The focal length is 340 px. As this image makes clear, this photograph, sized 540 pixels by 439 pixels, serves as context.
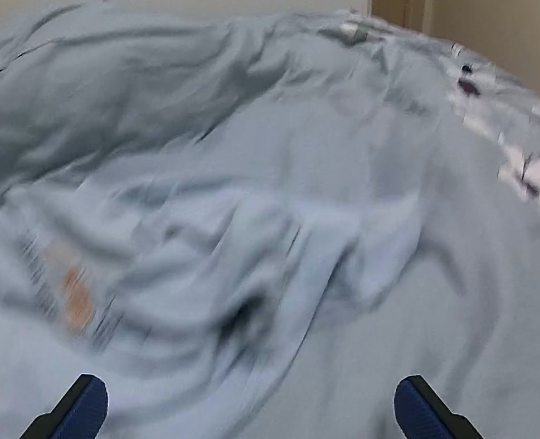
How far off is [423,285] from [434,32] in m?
3.076

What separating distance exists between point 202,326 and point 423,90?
361mm

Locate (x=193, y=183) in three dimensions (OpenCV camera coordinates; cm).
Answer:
(-6.2, -3.0, 27.5)

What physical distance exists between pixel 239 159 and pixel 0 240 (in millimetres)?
207

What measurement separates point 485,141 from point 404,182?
0.294ft

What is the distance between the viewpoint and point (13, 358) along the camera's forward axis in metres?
0.126

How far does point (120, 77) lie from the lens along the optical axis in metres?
0.290

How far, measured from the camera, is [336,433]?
0.118m

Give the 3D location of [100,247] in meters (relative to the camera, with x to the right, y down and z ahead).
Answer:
(-0.097, 0.014, 0.177)

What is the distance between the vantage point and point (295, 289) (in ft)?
0.522

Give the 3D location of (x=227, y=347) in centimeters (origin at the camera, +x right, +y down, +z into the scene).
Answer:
(-1.9, 5.7, 14.5)

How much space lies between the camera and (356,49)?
501 mm

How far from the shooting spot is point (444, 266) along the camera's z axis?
18.0 cm

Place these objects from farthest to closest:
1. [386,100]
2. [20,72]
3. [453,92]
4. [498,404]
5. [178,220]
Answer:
1. [386,100]
2. [453,92]
3. [20,72]
4. [178,220]
5. [498,404]

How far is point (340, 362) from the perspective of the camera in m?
0.146

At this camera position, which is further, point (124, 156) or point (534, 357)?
point (124, 156)

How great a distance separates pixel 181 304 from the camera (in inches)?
5.96

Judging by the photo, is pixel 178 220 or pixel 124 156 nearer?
pixel 178 220

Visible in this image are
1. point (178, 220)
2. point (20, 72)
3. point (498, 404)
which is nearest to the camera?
point (498, 404)

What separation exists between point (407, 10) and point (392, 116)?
115.89 inches

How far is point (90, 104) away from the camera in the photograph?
0.917 feet

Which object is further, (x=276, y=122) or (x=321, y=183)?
(x=276, y=122)

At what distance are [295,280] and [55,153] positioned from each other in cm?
26.1
